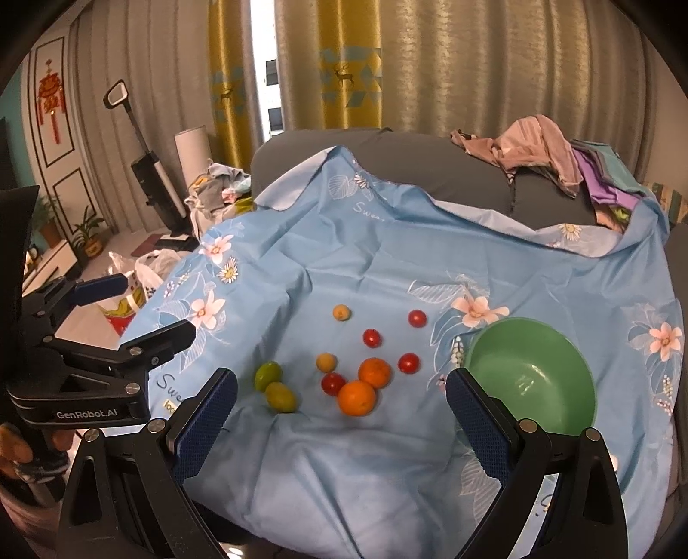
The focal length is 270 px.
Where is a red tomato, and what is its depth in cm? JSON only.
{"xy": [333, 381], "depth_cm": 32.4}
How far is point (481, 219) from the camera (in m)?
0.577
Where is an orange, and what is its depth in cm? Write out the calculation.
Pixel: (357, 397)
Opposite edges: (337, 398), (376, 398)
Size in the image = 376 - 337 = 39 px
Physical size ≈ 4.5 cm
Distance from the camera = focal length · physical size / size in the image = 270 · 4.5 / 39 = 31.2 cm
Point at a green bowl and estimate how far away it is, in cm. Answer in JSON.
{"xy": [521, 361], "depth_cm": 32.2}
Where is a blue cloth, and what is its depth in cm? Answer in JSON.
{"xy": [395, 482], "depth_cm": 23.8}
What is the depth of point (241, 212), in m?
0.792
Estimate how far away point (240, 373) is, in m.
0.328
